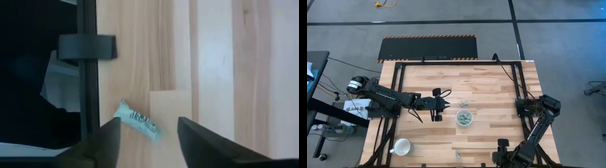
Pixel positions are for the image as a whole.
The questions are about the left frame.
the clamp seen at column 87, row 48 distance along gripper axis (centimetres) = 8
gripper aim correction toward the clamp seen at column 87, row 48 (centimetres; count right and down as positive) = (-6, -4)
